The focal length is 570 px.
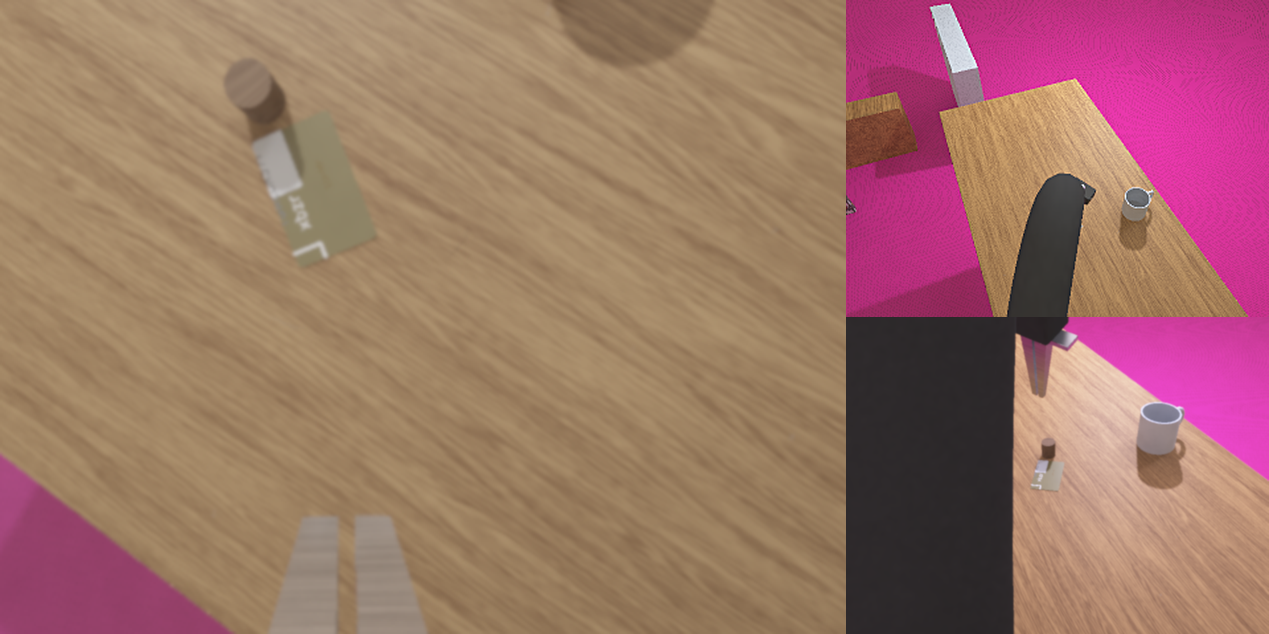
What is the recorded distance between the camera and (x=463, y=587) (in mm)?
361

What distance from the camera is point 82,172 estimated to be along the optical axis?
354mm

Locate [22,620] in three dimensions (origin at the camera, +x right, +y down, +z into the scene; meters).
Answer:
(-1.009, 0.762, 1.305)

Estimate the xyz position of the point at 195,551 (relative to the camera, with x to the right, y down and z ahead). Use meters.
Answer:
(-0.155, 0.157, 0.363)

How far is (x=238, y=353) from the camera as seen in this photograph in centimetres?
35.7

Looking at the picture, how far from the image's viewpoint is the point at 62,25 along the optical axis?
0.350 m

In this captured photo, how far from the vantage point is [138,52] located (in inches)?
13.79

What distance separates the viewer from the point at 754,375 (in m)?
0.353

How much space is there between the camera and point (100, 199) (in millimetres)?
355

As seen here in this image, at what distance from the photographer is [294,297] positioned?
13.98 inches

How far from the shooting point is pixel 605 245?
1.151 ft

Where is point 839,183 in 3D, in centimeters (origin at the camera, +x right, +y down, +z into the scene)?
(22.6, -7.4, 34.8)
